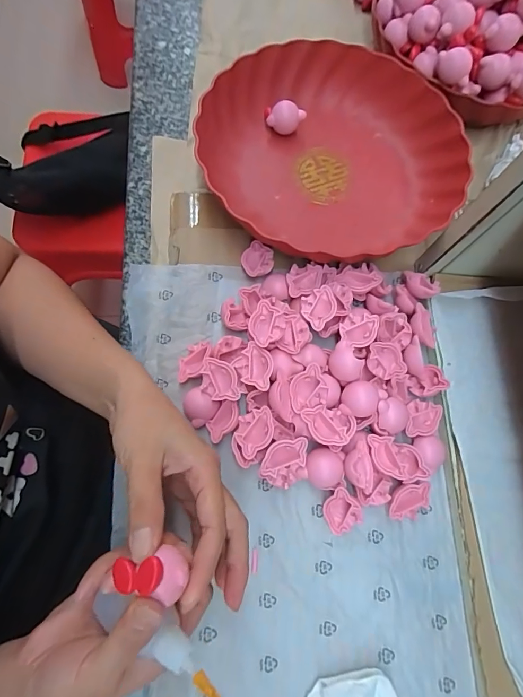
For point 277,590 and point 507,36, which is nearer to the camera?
point 277,590

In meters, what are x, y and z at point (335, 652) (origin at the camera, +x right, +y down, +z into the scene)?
(0.051, 0.211, 0.270)

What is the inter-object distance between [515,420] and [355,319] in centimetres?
15.6

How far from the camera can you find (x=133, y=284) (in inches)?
13.34

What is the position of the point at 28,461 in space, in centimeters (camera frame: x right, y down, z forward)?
(-19.2, 9.3, 32.0)

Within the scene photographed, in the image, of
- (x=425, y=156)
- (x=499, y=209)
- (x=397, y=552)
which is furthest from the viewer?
(x=425, y=156)

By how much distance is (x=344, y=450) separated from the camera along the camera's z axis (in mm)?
295

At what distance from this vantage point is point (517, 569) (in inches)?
11.30

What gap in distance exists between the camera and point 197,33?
1.431 feet

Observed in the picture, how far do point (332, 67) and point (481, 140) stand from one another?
7.27 inches

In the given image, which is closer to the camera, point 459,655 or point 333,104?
point 459,655

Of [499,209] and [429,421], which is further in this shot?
[429,421]

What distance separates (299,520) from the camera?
29.3 centimetres

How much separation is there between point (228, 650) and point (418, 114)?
502 mm

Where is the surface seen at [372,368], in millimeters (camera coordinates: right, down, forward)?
(88, 16, 309)

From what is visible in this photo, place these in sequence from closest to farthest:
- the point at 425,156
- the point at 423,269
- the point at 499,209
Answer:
the point at 499,209 < the point at 423,269 < the point at 425,156

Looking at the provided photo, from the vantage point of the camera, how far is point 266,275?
343 millimetres

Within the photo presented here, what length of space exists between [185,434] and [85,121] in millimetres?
636

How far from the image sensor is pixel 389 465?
294 millimetres

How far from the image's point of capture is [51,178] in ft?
1.902

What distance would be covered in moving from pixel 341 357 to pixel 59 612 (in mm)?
243

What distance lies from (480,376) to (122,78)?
1.596 meters

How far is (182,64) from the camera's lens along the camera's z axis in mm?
423
